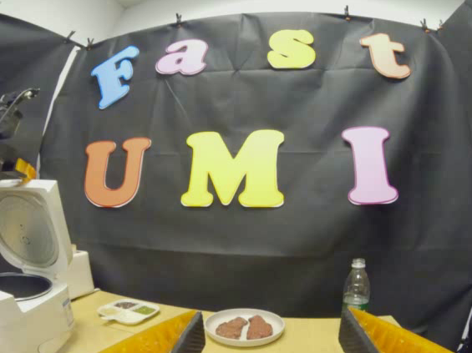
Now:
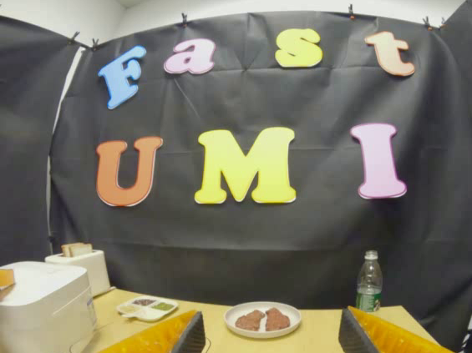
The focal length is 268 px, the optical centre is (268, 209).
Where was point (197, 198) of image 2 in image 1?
[183, 200]
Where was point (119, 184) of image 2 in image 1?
[107, 185]
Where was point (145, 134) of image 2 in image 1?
[134, 135]
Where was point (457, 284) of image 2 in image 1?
[451, 293]
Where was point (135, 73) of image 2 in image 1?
[127, 73]
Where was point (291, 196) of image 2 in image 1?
[278, 200]
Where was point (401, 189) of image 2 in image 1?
[392, 195]
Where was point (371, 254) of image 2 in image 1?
[358, 263]
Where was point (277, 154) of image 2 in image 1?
[266, 157]
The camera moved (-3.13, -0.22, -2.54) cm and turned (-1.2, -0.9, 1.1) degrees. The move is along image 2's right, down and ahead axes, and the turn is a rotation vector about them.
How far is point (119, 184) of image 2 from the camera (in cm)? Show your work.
In image 1: (107, 185)
Lens distortion: too large to triangulate
Estimated depth ≈ 92.1 cm
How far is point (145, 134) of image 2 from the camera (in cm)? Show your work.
In image 1: (134, 135)
Lens distortion: too large to triangulate
Estimated depth ≈ 94.0 cm
